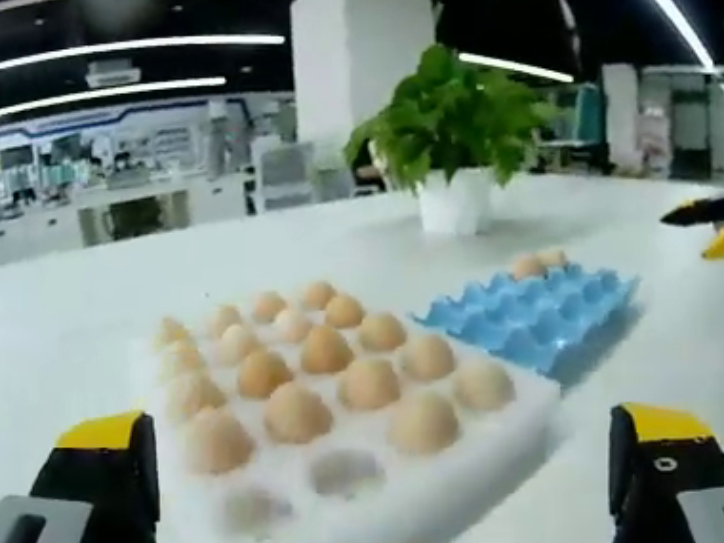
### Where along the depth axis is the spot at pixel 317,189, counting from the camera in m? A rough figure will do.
Roughly 3.1 m.

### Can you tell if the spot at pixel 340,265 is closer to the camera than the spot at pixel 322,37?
Yes.

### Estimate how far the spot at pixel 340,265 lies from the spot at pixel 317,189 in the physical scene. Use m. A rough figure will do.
Roughly 2.5 m.

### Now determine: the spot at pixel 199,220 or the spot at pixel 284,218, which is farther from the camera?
The spot at pixel 199,220.

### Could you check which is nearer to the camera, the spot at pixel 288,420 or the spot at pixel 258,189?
The spot at pixel 288,420.

